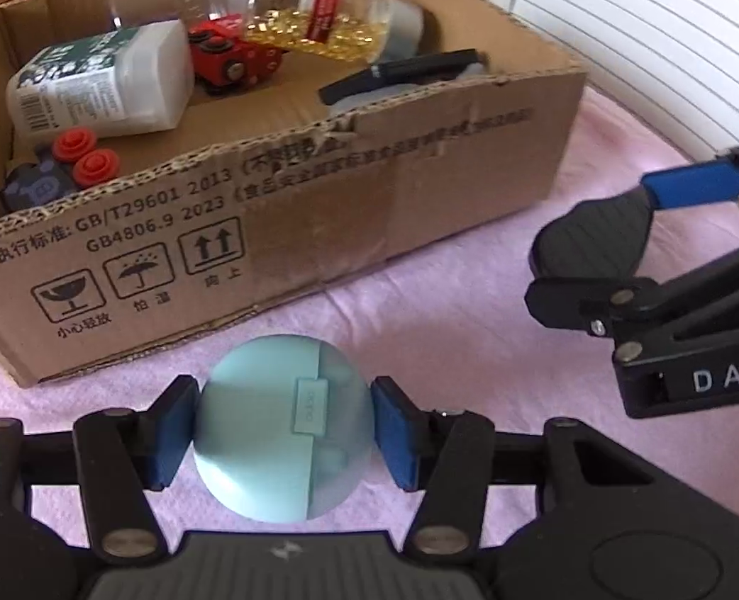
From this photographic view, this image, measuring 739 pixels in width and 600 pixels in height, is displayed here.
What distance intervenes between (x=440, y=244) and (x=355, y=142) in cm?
8.2

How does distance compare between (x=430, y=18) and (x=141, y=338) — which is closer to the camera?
(x=141, y=338)

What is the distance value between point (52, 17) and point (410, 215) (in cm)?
27.0

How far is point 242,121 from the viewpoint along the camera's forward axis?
24.5 cm

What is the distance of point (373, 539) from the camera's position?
0.064 meters

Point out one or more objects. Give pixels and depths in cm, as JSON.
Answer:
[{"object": "black bar", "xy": [398, 73], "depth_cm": 20.9}, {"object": "red toy car", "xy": [231, 59], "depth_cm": 25.1}, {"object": "round light-blue case", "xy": [284, 423], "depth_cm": 13.2}, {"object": "black case", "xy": [593, 239], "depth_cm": 18.8}, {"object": "cardboard box", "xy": [291, 211], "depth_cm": 16.5}, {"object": "white bottle", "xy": [107, 83], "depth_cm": 19.7}]

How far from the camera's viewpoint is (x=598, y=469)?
0.089 metres

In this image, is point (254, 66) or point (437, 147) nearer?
point (437, 147)

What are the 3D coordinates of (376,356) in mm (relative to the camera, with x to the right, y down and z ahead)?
(3, 21, 192)

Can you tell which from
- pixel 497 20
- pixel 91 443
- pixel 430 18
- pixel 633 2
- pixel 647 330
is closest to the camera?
pixel 91 443

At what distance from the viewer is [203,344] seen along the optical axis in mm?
186

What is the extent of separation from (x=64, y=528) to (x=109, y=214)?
0.103m

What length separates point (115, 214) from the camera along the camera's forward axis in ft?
0.427

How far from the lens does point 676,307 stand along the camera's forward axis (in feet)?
0.406

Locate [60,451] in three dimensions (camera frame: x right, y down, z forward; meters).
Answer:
(-0.059, 0.031, 0.087)

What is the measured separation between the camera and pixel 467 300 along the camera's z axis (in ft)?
0.696

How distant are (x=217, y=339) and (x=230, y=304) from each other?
0.048 feet

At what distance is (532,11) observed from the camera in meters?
0.555
